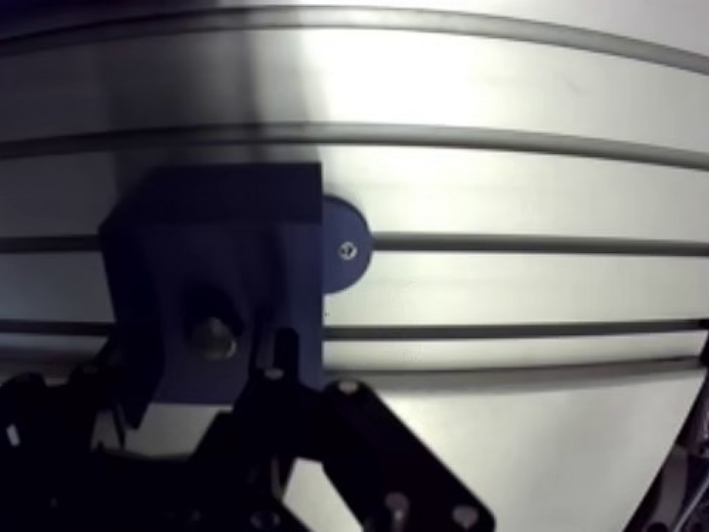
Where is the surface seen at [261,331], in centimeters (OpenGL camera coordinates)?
(-3.1, -2.2, -17.9)

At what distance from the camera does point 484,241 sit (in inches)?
10.10

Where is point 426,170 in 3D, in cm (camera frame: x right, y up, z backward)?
(3.2, 4.2, -23.4)

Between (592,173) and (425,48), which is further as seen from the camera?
(592,173)

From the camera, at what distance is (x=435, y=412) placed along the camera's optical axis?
28.3 centimetres

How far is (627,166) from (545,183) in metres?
0.05

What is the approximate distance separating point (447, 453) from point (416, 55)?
0.22m

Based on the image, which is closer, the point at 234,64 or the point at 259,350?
the point at 259,350

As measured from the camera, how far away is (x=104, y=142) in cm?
22.2

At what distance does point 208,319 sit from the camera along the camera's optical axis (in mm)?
173

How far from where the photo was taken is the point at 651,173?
0.788ft

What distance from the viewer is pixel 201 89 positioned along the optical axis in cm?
21.0

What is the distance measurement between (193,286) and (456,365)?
0.531ft

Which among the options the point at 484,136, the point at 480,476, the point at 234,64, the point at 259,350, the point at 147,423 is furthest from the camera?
the point at 480,476

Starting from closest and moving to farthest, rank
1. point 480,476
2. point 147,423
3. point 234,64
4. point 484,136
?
1. point 234,64
2. point 484,136
3. point 147,423
4. point 480,476

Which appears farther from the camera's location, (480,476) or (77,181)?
(480,476)

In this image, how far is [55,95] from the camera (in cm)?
20.4

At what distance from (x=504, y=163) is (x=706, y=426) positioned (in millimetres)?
245

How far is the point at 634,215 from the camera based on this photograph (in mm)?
250

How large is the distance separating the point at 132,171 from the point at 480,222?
159 mm

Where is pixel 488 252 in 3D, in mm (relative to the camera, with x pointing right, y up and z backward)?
(65, 7, -255)

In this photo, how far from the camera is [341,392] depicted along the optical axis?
0.405 ft

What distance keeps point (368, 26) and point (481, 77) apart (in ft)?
0.17
